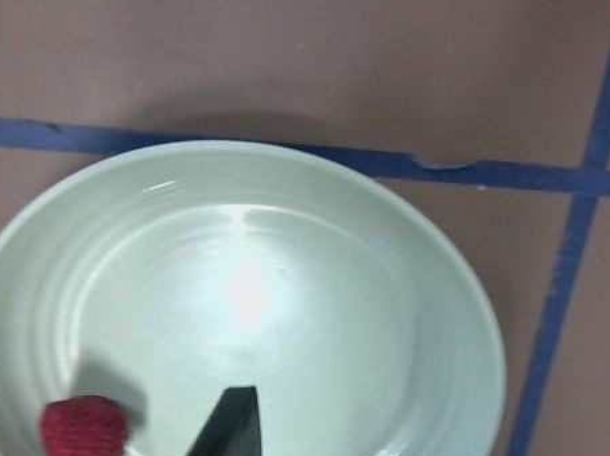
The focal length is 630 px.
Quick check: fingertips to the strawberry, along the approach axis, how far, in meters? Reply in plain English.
Close to 0.063m.
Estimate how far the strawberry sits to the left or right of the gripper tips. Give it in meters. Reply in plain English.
Should be 0.131m left.
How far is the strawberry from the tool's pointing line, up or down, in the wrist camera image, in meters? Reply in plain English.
Target offset 0.044m down.
